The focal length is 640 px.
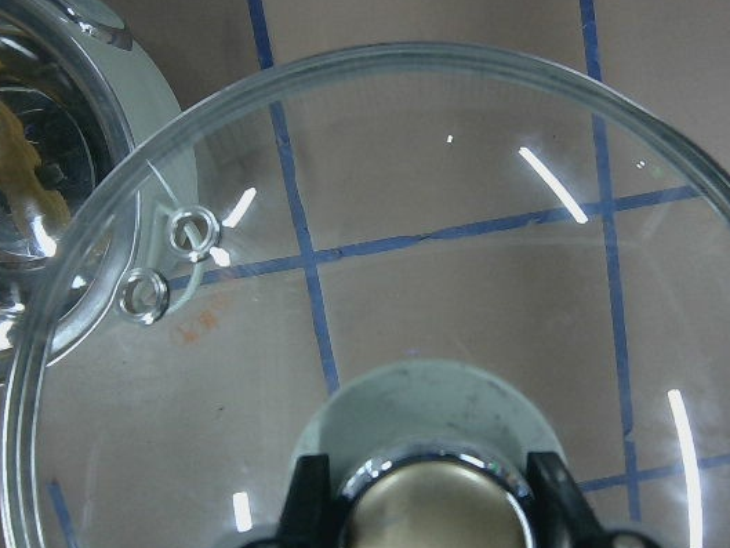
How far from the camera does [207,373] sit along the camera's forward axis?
0.52m

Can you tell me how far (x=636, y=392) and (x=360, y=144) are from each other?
304mm

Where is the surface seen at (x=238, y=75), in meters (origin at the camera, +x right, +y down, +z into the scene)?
(-0.093, -0.145, 0.468)

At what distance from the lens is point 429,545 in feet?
0.42

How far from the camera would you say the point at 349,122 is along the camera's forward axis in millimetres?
464

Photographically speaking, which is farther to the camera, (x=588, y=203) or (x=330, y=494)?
(x=588, y=203)

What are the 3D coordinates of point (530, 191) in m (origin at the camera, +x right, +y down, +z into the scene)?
(0.126, -0.063, 0.485)

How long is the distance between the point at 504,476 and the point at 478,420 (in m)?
0.02

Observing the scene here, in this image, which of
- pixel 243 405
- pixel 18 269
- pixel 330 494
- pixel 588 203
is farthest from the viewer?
pixel 243 405

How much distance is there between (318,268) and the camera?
1.645 ft

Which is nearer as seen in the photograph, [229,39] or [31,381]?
[31,381]

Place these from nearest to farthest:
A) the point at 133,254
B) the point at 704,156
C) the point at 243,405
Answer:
the point at 704,156, the point at 133,254, the point at 243,405

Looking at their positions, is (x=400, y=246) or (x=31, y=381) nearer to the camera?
(x=31, y=381)

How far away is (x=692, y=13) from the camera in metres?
0.46

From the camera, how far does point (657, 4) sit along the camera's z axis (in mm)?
458

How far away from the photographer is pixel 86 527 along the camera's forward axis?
0.55 m

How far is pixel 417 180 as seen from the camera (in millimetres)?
484

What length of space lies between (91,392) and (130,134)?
0.863 feet

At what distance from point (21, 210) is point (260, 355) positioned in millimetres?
201

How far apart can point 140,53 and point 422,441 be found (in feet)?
1.19

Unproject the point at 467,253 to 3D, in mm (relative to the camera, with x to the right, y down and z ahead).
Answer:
(80, -16, 500)

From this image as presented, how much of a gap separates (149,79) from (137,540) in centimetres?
38.3

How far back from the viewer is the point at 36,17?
1.114 feet
